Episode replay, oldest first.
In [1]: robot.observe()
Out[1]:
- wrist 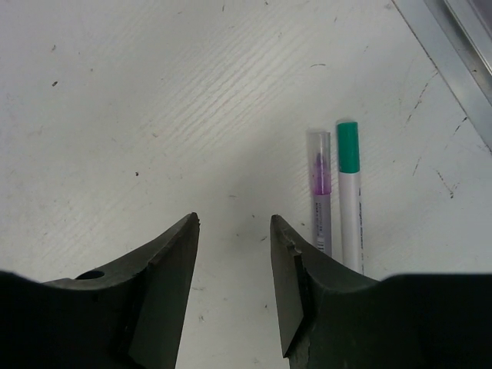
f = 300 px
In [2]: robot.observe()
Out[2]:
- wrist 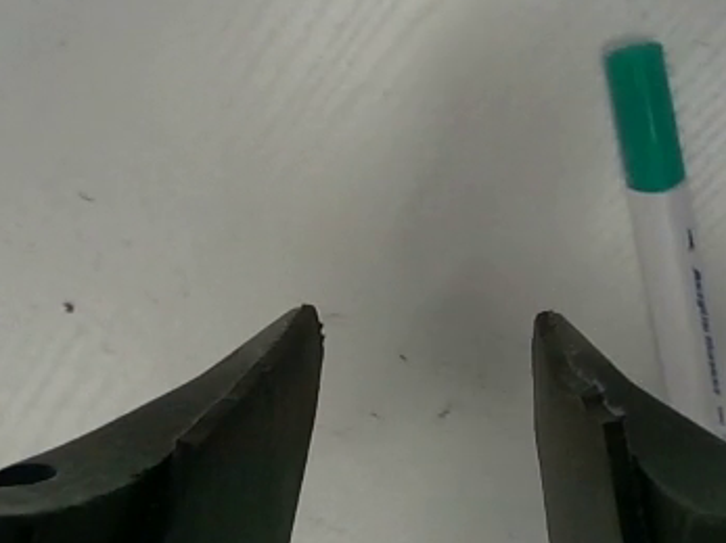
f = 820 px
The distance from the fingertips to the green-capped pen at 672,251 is 6.9 cm.
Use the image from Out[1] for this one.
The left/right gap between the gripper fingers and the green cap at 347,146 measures 6.8 cm to the right.
